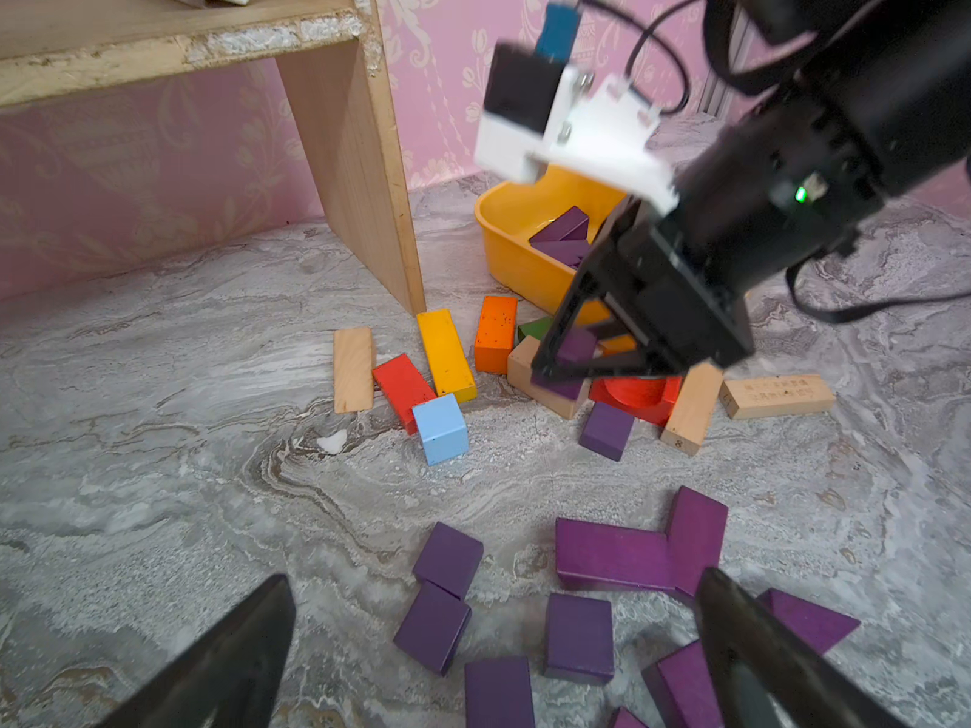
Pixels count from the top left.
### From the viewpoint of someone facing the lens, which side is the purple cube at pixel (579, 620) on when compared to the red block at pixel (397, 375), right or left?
left

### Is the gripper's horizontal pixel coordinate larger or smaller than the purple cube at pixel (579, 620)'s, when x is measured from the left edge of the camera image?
smaller

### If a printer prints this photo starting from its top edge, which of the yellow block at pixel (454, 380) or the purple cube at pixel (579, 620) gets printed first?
the yellow block

